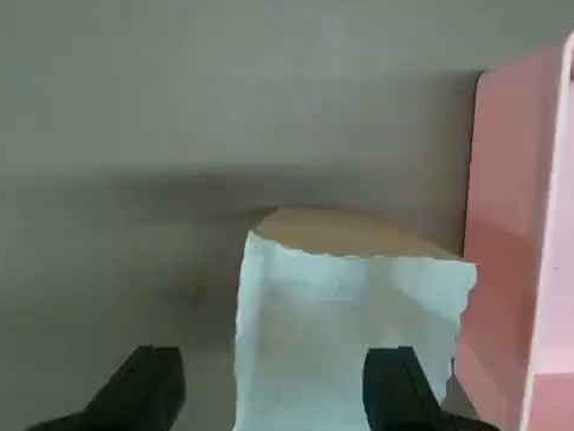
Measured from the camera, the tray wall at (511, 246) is twenty-five centimetres away.
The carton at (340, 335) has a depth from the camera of seventeen centimetres.
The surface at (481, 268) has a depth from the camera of twenty-eight centimetres.
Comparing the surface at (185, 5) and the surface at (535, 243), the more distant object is the surface at (185, 5).
